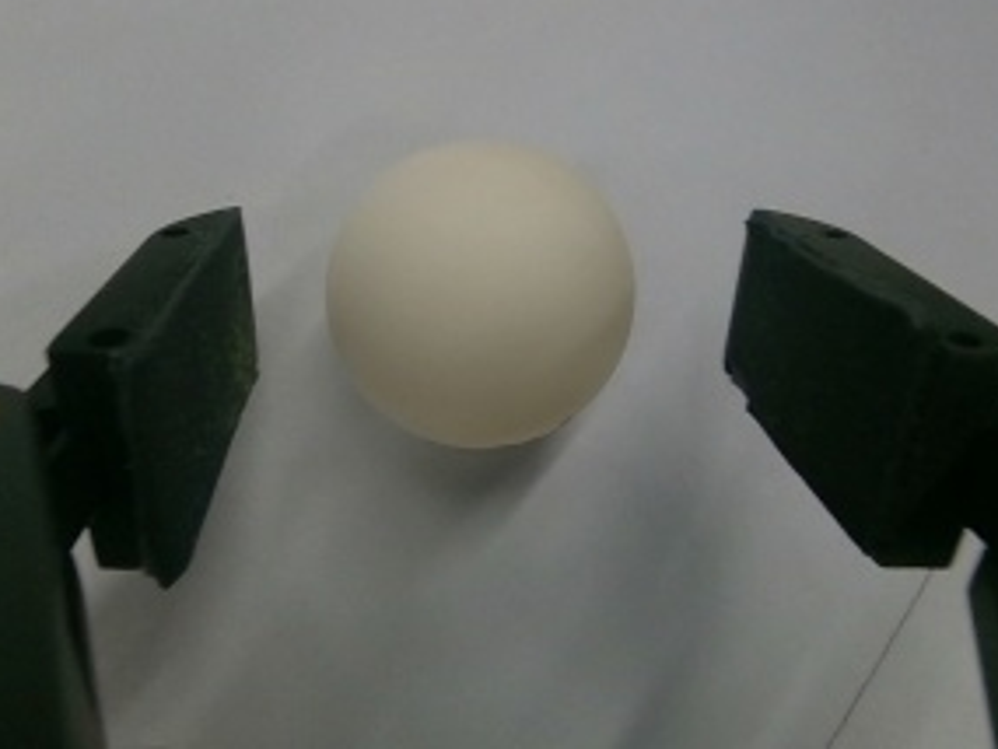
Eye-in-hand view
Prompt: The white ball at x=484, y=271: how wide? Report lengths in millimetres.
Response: Around 37 mm across.

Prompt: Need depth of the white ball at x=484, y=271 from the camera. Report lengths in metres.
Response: 0.084 m or so.

